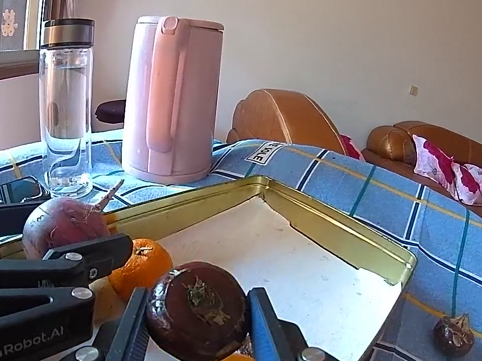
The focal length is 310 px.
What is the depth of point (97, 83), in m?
2.300
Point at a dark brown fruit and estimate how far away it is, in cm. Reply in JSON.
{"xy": [197, 313], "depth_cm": 10.2}
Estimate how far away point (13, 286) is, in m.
0.095
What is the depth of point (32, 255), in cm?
14.0
